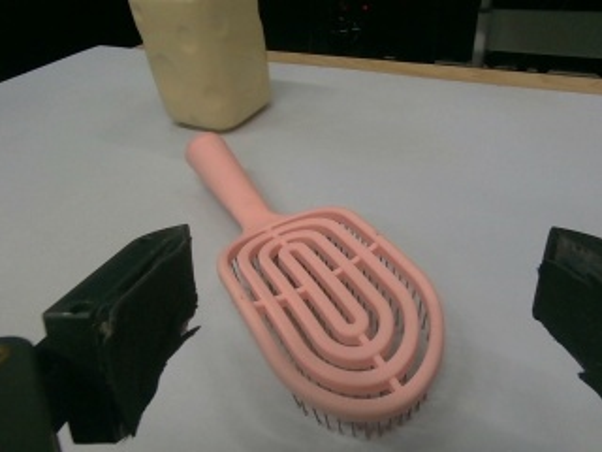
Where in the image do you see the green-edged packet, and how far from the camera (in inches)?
I don't see a green-edged packet.
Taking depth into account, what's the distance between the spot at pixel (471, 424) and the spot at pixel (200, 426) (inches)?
4 inches
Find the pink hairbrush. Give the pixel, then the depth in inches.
(330, 304), 6 inches
